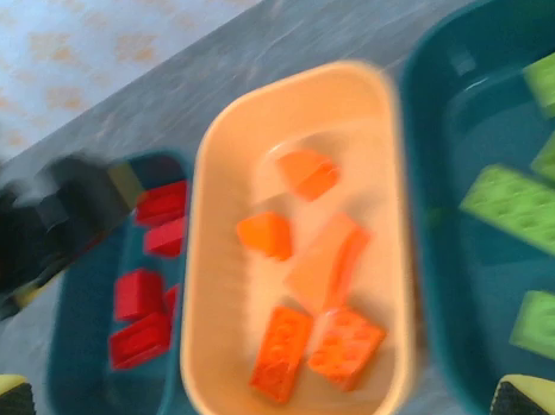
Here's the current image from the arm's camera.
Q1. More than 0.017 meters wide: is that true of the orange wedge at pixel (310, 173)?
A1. yes

